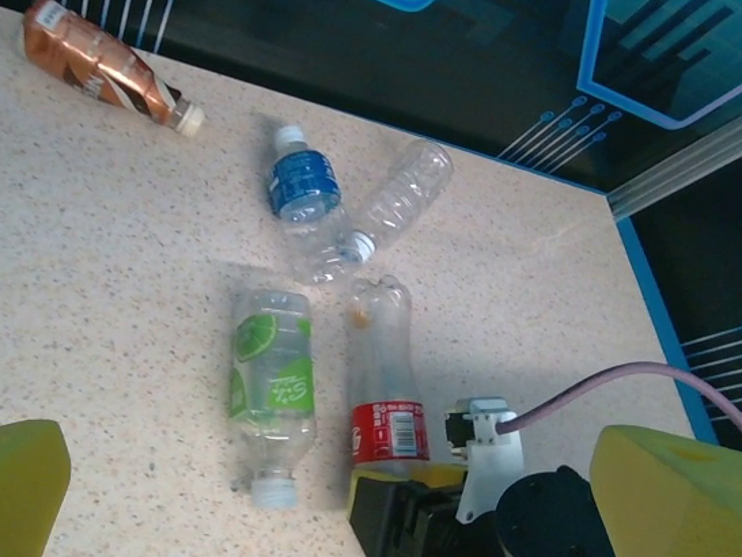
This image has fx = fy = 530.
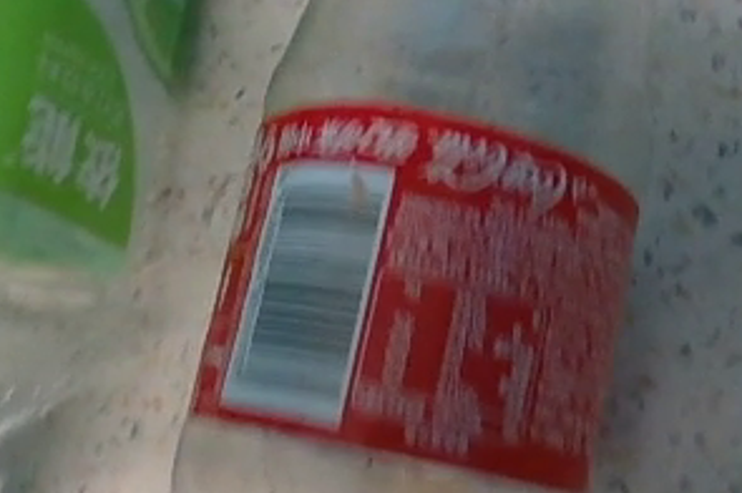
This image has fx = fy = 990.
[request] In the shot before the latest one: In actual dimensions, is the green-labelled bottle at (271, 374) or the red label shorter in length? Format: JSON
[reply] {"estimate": "red label"}
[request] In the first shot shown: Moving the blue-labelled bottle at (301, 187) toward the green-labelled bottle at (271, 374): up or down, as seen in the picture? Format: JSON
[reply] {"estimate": "down"}
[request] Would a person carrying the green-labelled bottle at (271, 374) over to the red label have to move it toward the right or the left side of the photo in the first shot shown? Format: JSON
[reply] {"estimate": "right"}
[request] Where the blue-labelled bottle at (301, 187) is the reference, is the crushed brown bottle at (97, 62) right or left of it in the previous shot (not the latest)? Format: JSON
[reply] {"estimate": "left"}
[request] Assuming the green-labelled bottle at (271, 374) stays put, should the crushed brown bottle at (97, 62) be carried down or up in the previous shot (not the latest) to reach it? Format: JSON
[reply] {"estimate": "down"}
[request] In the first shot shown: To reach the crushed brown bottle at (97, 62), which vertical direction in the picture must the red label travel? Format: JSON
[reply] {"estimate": "up"}
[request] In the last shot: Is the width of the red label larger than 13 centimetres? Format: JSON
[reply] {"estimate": false}
